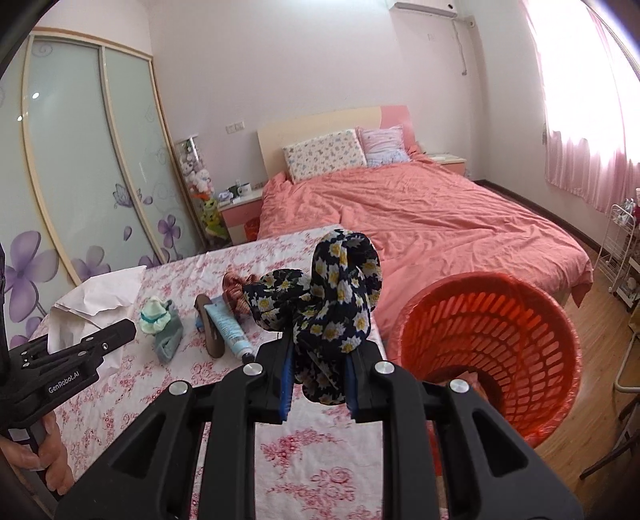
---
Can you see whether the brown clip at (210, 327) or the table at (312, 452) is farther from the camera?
the brown clip
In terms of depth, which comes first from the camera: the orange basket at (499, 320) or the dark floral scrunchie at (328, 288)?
the dark floral scrunchie
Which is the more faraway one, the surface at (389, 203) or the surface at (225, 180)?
the surface at (225, 180)
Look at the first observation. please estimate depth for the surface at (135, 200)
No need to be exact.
approx. 138 centimeters
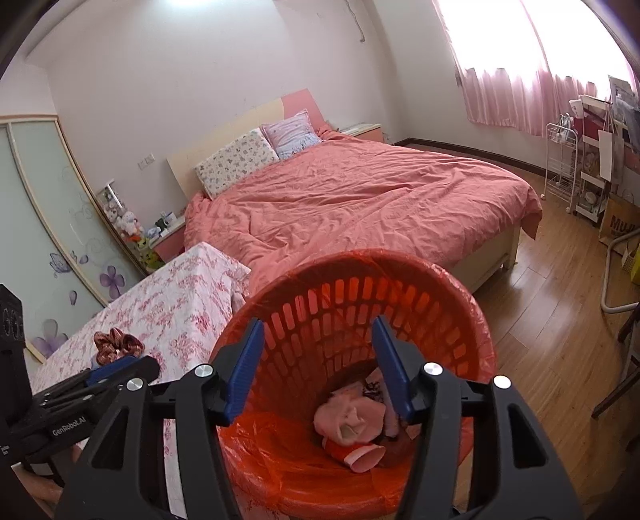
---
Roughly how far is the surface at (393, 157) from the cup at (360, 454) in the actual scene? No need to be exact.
approx. 132 centimeters
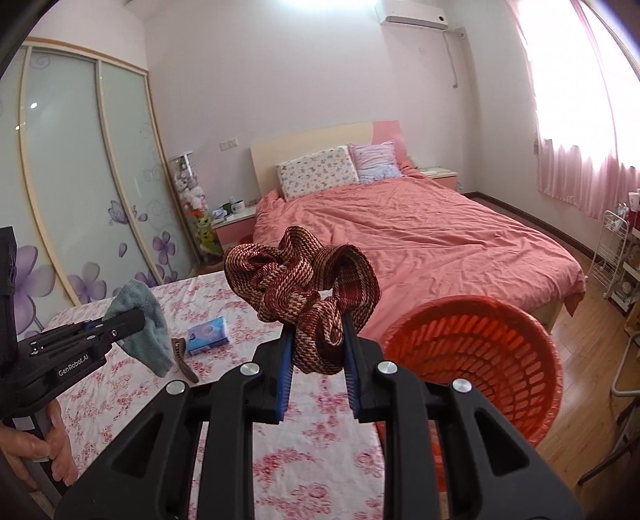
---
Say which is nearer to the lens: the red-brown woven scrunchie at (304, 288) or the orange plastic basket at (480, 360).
the red-brown woven scrunchie
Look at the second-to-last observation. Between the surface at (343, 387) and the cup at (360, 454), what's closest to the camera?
the cup at (360, 454)
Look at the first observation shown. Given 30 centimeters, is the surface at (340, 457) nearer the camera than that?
yes
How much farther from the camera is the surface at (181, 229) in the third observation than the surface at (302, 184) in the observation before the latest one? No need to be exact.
86 centimeters
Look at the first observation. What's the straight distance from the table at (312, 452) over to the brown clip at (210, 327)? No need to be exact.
approx. 21 centimeters
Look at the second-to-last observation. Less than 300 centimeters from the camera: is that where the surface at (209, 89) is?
yes
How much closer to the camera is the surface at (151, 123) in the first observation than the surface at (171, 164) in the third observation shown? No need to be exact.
38 centimeters
